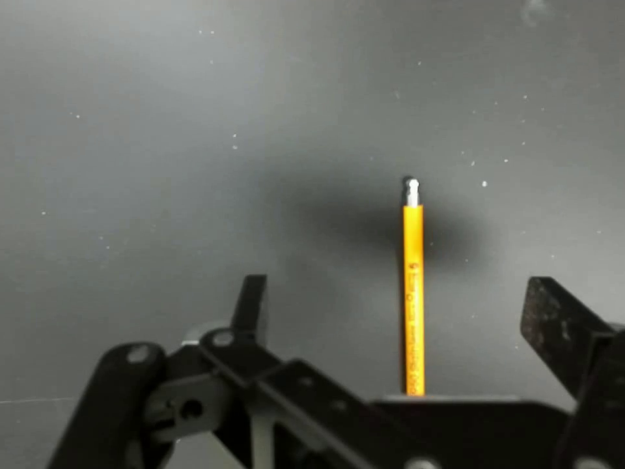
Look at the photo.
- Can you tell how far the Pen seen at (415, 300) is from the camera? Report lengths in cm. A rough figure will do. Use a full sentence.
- From the lens, the Pen seen at (415, 300) is about 22 cm away.
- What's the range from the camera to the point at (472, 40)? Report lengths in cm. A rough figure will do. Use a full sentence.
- From the viewpoint of this photo, the point at (472, 40) is 20 cm away.
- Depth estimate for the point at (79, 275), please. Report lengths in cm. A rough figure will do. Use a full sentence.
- Measured from the camera, the point at (79, 275) is 22 cm away.
